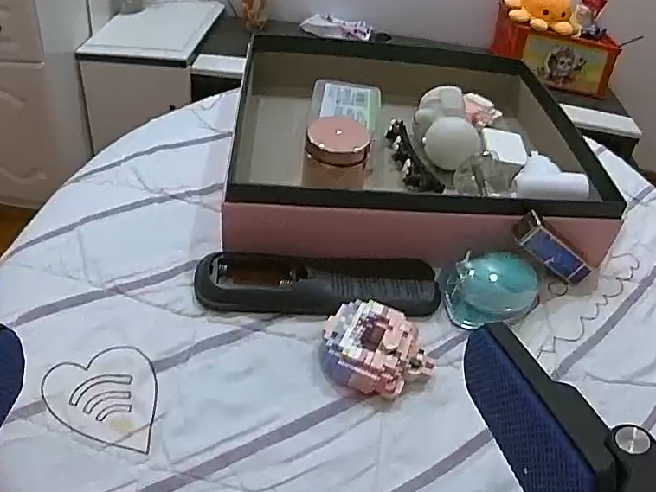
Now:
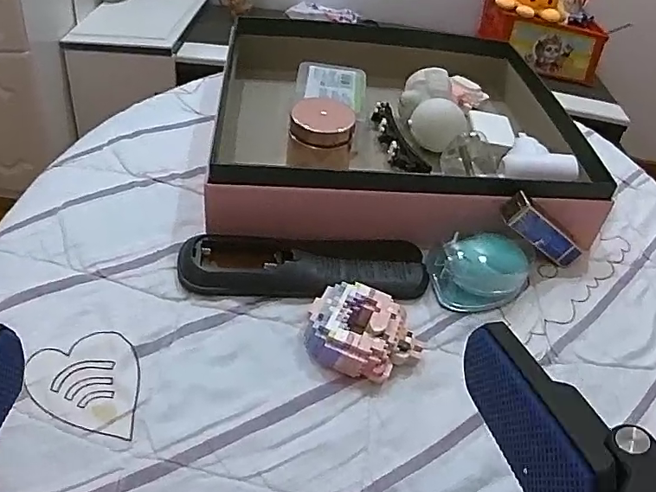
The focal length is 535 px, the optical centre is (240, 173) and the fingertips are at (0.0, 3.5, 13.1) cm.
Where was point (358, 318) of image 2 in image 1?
[371, 335]
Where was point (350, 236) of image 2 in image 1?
[364, 254]
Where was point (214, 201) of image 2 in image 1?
[231, 220]
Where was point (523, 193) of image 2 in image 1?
[534, 212]
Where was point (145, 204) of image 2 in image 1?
[162, 221]
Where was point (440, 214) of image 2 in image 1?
[453, 232]
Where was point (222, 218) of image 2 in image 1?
[239, 236]
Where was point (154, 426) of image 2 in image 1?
[170, 440]
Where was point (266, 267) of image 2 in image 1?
[282, 285]
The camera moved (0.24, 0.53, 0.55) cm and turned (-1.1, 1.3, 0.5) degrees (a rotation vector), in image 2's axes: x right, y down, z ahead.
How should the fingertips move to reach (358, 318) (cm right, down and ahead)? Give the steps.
Match in image 1: (371, 335)
Lens distortion: small
With the camera's turn undone = (371, 335) rotated by (1.1, -1.3, -0.5) degrees = (359, 322)
Disparity in y = 322 − 318 = 4 px, too small to triangulate
Estimated depth ≈ 27.1 cm
Right of the camera ≈ 6.2 cm
Down from the camera ≈ 7.6 cm
From the fingertips = (right, down, depth) − fingertips = (6.2, 7.6, 27.1) − (0.0, 3.5, 13.1) = (6.2, 4.1, 14.0) cm
If I closed now, would that point be between the fingertips? no
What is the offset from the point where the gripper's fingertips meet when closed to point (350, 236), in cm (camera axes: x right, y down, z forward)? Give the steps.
Match in image 1: (364, 254)
Lens distortion: small
With the camera's turn undone = (364, 254) rotated by (1.1, -1.3, -0.5) degrees = (352, 242)
Disparity in y = 242 − 236 = 6 px, too small to triangulate
Estimated depth ≈ 33.4 cm
Right of the camera ≈ 7.1 cm
Down from the camera ≈ 4.0 cm
From the fingertips = (right, down, depth) − fingertips = (7.1, 4.0, 33.4) − (0.0, 3.5, 13.1) = (7.1, 0.5, 20.3) cm
If I closed now, would that point be between the fingertips? no
